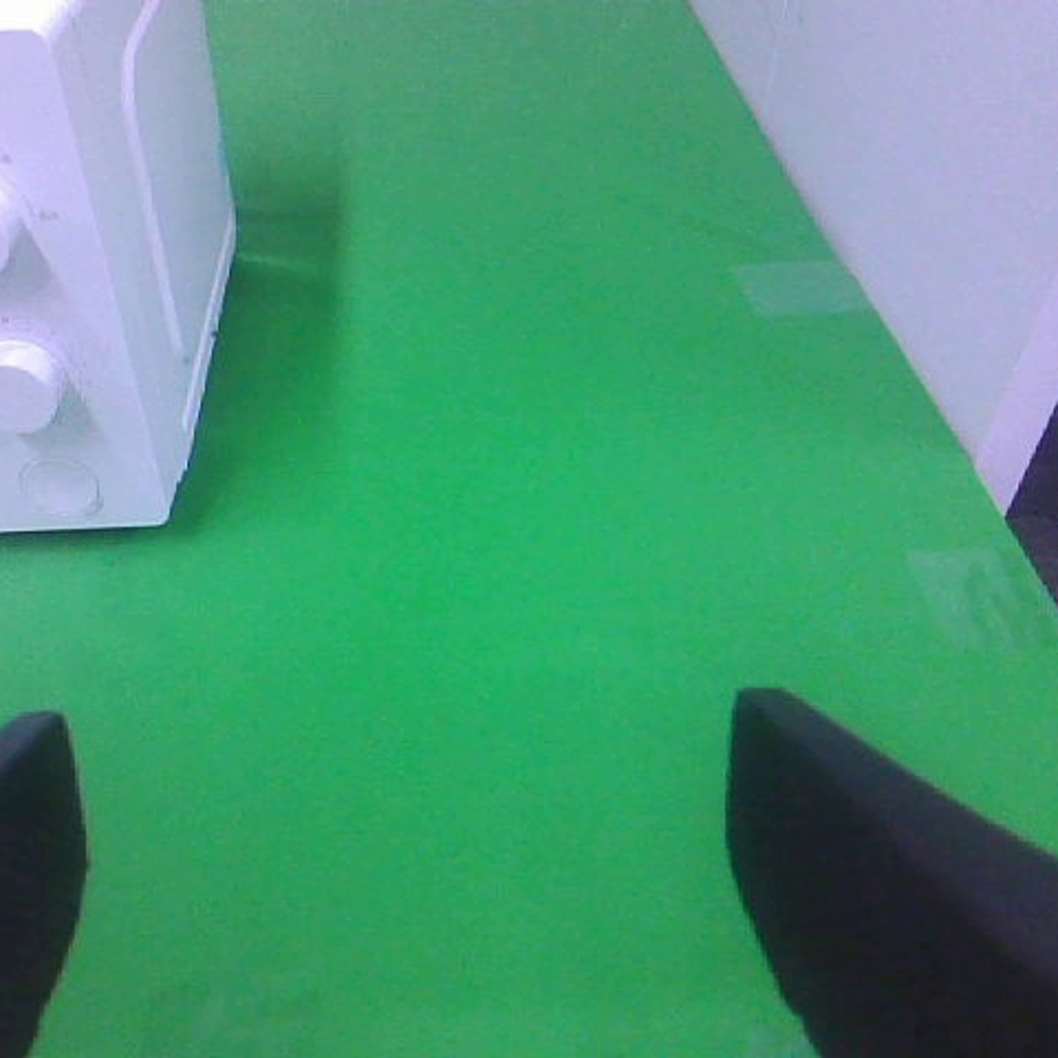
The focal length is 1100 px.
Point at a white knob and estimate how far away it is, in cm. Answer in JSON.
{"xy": [16, 386], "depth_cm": 45.2}
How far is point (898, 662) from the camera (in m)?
0.503
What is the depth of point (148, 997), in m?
0.388
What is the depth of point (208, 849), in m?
0.427
